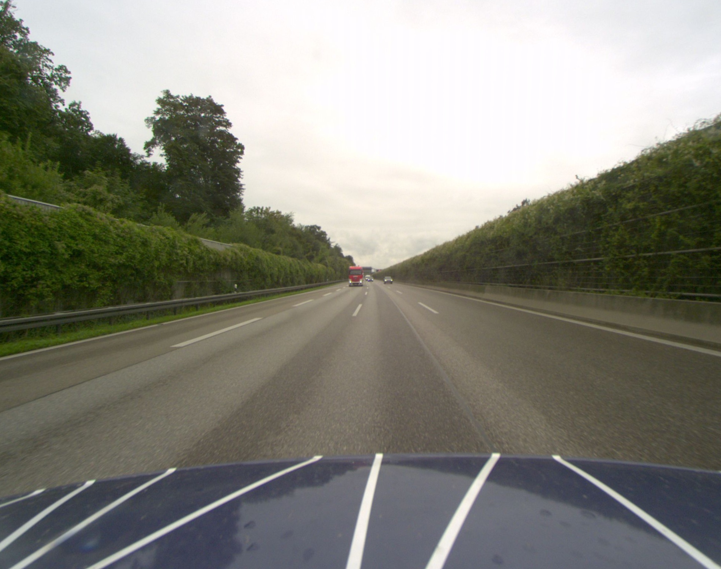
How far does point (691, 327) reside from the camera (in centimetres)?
674

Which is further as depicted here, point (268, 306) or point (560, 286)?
point (268, 306)

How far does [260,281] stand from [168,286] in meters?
13.9

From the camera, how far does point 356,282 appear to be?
62.1m

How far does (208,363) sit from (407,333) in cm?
541

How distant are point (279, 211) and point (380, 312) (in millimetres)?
59557

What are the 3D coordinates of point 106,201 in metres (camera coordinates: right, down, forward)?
(-13.16, -4.32, 18.83)

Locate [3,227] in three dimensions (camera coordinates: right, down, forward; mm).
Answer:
(-10088, -1622, 10445)

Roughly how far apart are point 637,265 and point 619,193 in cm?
222

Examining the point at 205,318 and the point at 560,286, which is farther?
the point at 205,318

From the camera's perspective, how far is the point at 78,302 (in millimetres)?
13707

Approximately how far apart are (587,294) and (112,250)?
1759cm

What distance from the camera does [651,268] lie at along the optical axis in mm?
8696

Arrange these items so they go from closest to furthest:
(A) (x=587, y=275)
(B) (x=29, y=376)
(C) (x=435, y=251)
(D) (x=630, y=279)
(B) (x=29, y=376) < (D) (x=630, y=279) < (A) (x=587, y=275) < (C) (x=435, y=251)

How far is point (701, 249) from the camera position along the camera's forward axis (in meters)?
7.20

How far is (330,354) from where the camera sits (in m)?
7.66

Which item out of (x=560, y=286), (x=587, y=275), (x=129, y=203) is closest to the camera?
(x=587, y=275)

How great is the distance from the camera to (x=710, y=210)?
6.81m

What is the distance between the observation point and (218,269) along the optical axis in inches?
958

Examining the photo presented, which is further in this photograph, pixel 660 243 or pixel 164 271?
pixel 164 271

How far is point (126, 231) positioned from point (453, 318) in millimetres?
14024

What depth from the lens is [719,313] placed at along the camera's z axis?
6.20m

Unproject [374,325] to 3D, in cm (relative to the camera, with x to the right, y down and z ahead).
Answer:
(54, 142, 1193)
